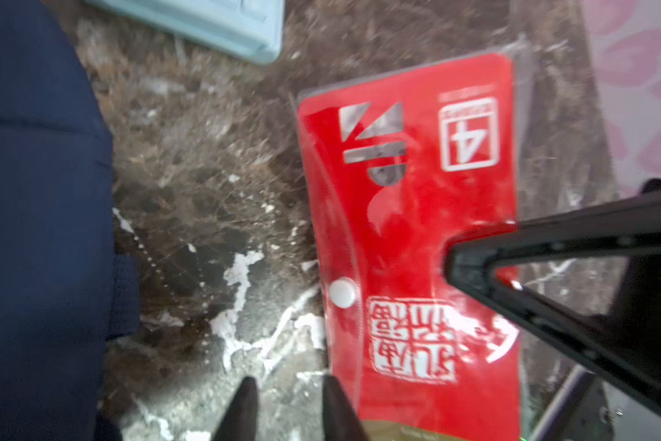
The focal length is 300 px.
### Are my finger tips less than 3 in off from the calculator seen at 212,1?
Nope

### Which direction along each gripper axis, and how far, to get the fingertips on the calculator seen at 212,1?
1.1 in to the left, 4.3 in up, 3.2 in forward

